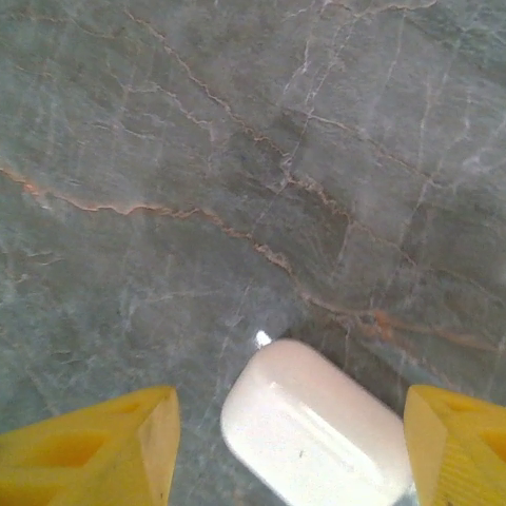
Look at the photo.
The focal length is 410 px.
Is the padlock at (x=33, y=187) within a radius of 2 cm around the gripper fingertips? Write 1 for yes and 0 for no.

Not in frame

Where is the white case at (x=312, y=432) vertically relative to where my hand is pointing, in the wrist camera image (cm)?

down 2.9

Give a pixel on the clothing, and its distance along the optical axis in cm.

Not in frame

